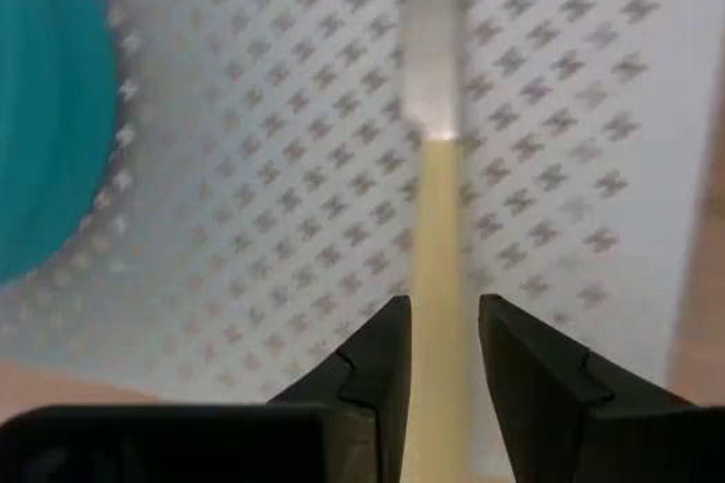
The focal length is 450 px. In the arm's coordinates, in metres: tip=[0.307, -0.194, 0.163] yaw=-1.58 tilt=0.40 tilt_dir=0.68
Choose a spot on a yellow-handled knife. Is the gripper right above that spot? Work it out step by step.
Yellow-handled knife: at (435, 222)
Spot straight below the gripper: (458, 295)
Gap right in the image ≈ -0.007 m
Gap up in the image ≈ 0.022 m
Image right, in the arm's axes = (cos(yaw), sin(yaw)) = (cos(-1.58), sin(-1.58)) = (-0.009, -1.000)
Image up, in the arm's axes = (-sin(yaw), cos(yaw)) = (1.000, -0.009)
Move = gap right × image right + gap up × image up = -0.007 × (-0.009, -1.000) + 0.022 × (1.000, -0.009) = (0.022, 0.007) m
New position = tip + move = (0.307, -0.194) + (0.022, 0.007) = (0.329, -0.187) m
Length of the move = √(0.022² + 0.007²) = 0.023 m
Lined up (within 0.02 m)? 0.023 ≥ 0.02, so no
